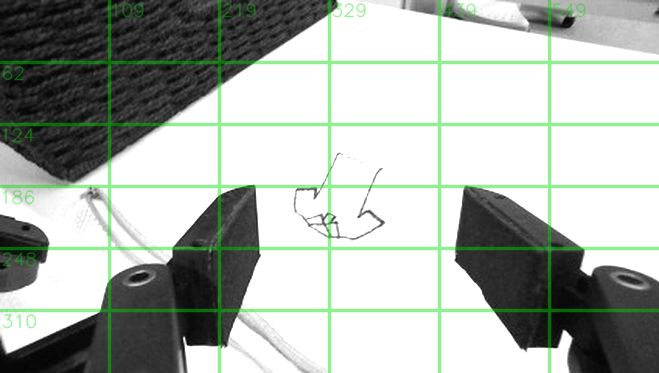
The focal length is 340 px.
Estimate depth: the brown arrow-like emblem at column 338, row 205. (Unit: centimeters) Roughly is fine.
21 cm
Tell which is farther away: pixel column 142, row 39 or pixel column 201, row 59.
pixel column 201, row 59
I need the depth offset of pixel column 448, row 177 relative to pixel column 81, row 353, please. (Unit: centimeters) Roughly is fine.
16 cm
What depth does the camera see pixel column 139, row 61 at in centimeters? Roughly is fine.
25 cm
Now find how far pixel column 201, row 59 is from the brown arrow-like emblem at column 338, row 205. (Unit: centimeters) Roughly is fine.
19 cm
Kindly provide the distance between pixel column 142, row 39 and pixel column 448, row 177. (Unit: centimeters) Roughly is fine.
24 cm
